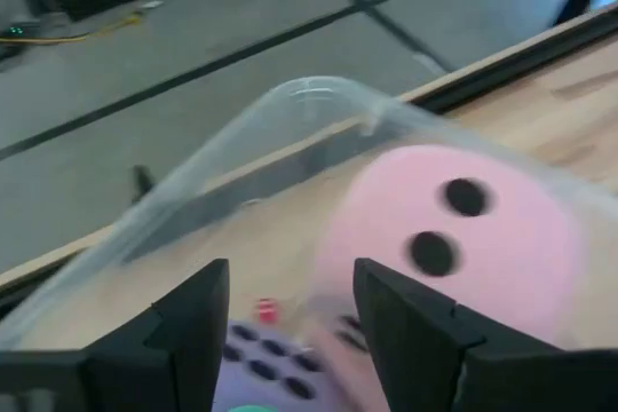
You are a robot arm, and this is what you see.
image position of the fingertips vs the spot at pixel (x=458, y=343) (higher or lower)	Higher.
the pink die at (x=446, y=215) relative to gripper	Right: 5 centimetres; up: 1 centimetre; forward: 2 centimetres.
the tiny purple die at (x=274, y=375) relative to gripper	Left: 0 centimetres; down: 8 centimetres; forward: 5 centimetres.
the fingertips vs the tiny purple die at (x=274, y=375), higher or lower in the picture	Higher.
